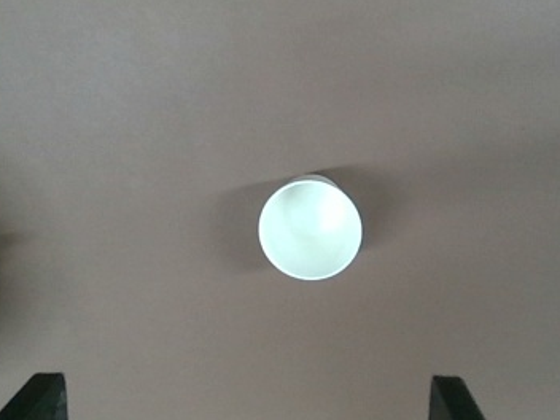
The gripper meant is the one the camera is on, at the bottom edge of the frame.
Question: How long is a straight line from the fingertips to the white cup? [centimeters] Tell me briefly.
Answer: 38 centimetres in a straight line.

